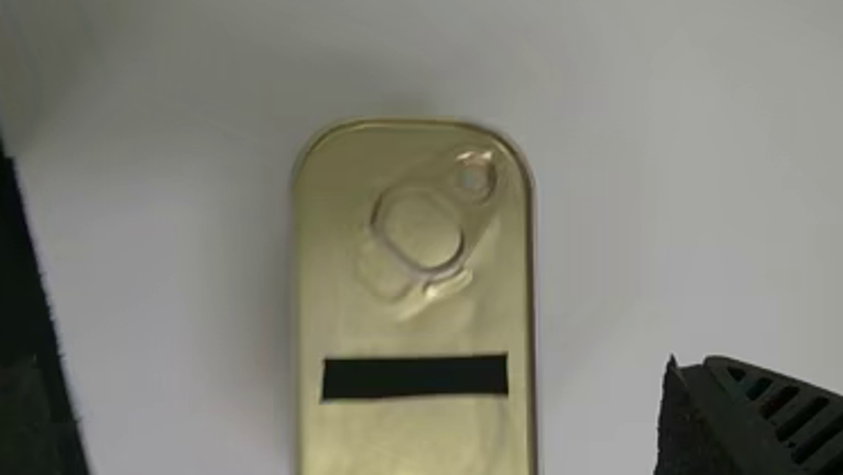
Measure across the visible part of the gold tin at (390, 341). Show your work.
Physical size ≈ 5.2 cm
Edges: (297, 343), (532, 339)
Size in pixels = √((532 − 297)² + (343 − 339)²) = 235 px
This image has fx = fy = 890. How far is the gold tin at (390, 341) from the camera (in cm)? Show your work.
Depth = focal length × physical size ÷ size in pixels = 890 × 5.2 ÷ 235 = 19.7 cm
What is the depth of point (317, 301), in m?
0.194
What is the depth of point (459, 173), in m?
0.197
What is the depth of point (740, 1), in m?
0.265
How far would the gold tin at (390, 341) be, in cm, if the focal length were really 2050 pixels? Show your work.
Depth = focal length × physical size ÷ size in pixels = 2050 × 5.2 ÷ 235 = 45.4 cm
